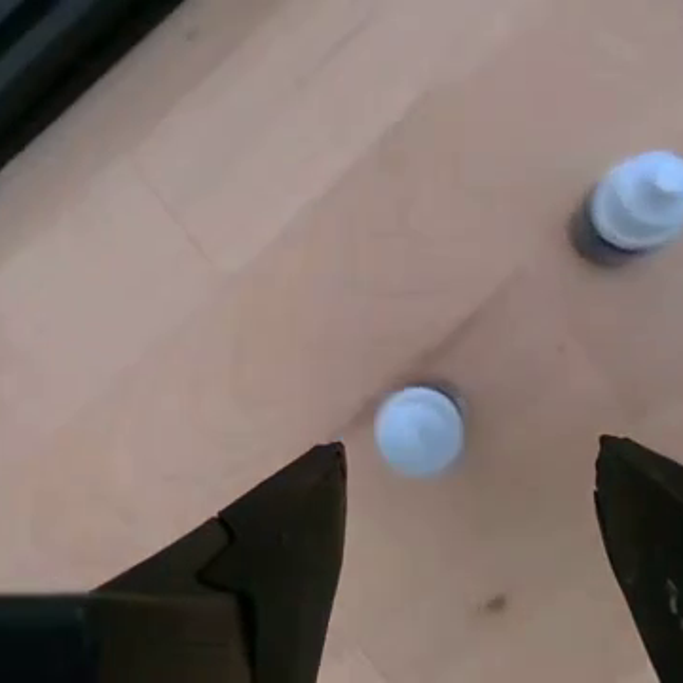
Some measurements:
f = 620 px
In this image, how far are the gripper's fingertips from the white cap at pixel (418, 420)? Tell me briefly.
1.8 centimeters from the fingertips.
